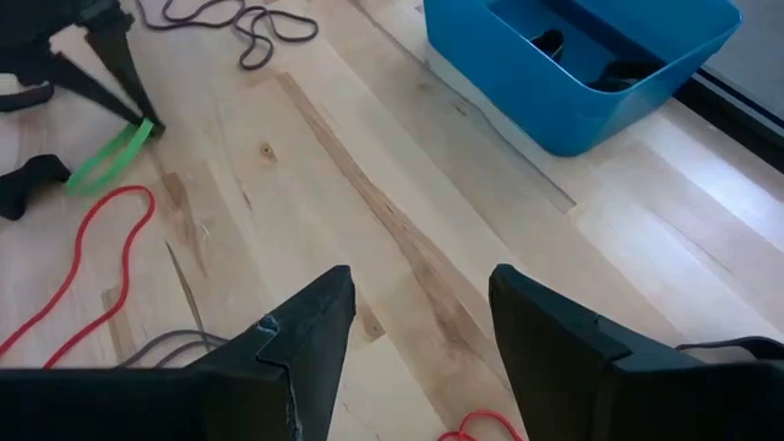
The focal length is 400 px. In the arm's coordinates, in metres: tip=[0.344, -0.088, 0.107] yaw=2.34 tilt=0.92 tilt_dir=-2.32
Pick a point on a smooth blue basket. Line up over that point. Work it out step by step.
Smooth blue basket: pixel (670, 32)
Spot straight below the gripper: (426, 369)
Gap right in the image ~ 0.180 m
Gap up in the image ~ 0.210 m
Image right, in the arm's axes = (cos(yaw), sin(yaw)) = (cos(2.34), sin(2.34)) = (-0.696, 0.718)
Image up, in the arm's axes = (-sin(yaw), cos(yaw)) = (-0.718, -0.696)
Move = gap right * image right + gap up * image up = 0.180 * (-0.696, 0.718) + 0.210 * (-0.718, -0.696) = (-0.276, -0.017) m
Goal = tip + move = (0.344, -0.088) + (-0.276, -0.017) = (0.068, -0.105) m
Length of the move = sqrt((-0.276)**2 + (-0.017)**2) = 0.277 m
Lined up before the move (within 0.02 m)? 0.277 >= 0.02, so no
